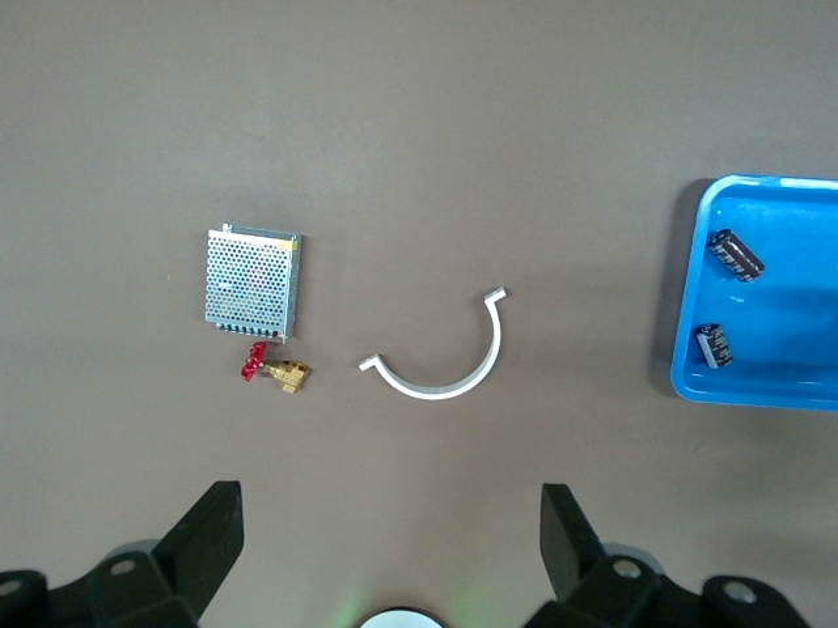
the white curved clip near (432, 393) camera depth - 63 centimeters
true width of the perforated metal box near (252, 262) - 11 centimeters
the perforated metal box near (252, 262) z-depth - 59 centimeters
